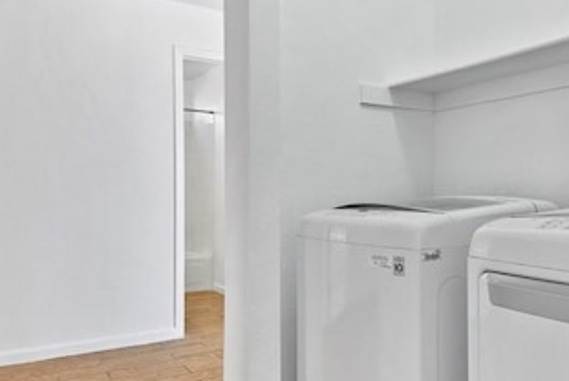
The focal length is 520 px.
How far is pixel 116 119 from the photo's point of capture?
11.5 ft

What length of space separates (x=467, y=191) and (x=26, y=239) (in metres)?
2.54

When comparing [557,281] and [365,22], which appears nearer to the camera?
[557,281]

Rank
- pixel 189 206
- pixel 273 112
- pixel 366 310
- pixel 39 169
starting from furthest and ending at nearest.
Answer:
1. pixel 189 206
2. pixel 39 169
3. pixel 273 112
4. pixel 366 310

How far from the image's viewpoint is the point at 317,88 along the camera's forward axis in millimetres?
1973

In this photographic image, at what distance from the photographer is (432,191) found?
7.08ft

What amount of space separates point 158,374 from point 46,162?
4.58ft

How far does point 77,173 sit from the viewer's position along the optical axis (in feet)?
11.2

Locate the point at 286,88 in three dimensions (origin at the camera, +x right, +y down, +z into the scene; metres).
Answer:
(0.02, -0.37, 1.94)

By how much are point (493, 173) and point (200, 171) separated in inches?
155

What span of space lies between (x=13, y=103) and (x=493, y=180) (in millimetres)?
2702

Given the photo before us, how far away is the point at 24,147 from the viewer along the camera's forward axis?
10.8 feet

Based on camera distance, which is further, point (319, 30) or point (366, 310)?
point (319, 30)

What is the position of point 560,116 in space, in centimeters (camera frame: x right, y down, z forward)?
(91, -25, 158)

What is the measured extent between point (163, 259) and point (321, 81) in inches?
80.6

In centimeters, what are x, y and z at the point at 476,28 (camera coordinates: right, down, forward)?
(77, -65, 198)

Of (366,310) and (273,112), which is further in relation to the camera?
(273,112)

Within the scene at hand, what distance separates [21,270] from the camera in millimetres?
3288

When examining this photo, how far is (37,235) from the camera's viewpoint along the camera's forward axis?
333 centimetres

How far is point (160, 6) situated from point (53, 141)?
1080 millimetres

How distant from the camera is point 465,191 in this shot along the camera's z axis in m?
1.97

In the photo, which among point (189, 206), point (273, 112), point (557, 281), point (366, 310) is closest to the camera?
point (557, 281)

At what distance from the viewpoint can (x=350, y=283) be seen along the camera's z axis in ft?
4.71
